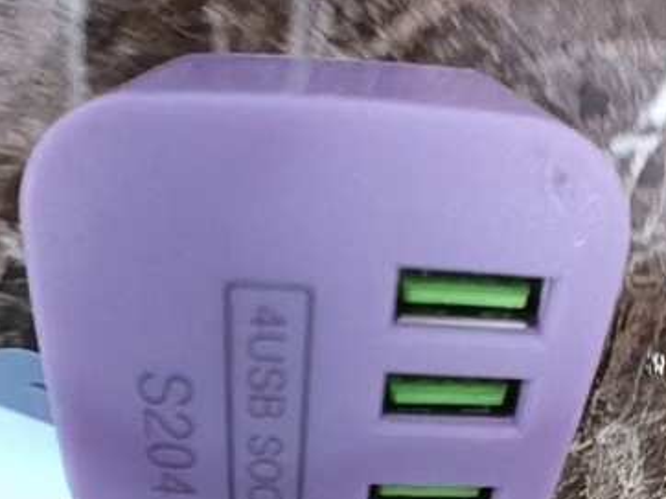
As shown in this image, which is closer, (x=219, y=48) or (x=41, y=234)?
(x=41, y=234)

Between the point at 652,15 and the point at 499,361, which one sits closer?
the point at 499,361

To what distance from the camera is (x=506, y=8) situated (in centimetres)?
12.2

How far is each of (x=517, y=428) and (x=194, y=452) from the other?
29mm

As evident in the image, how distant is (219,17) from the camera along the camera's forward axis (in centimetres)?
12.7

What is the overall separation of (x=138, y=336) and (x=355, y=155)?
0.023 m

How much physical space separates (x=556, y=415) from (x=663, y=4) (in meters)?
0.107

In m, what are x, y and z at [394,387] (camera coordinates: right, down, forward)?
(0.005, 0.012, 0.052)

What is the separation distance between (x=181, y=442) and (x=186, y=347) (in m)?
0.010

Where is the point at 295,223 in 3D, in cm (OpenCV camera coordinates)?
(-0.3, -0.2, 4.6)

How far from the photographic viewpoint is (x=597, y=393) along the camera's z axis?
0.138 metres

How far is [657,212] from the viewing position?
128mm

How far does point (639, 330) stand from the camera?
134 millimetres

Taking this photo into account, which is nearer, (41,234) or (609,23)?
(41,234)

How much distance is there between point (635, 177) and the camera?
126 millimetres

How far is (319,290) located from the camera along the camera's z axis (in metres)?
0.048

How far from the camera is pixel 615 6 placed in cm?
11.9

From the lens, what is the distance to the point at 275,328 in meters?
0.049

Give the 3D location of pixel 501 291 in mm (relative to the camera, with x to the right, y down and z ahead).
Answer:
(13, 3, 49)
